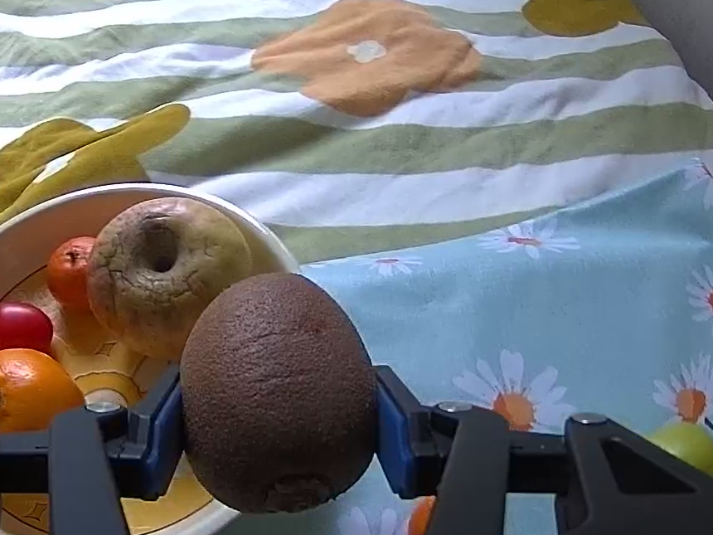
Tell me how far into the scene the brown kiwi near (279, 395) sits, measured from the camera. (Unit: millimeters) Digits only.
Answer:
115
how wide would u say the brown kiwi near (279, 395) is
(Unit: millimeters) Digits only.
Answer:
39
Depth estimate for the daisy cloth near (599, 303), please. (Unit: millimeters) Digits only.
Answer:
293
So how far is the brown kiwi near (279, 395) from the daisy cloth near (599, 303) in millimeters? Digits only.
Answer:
246
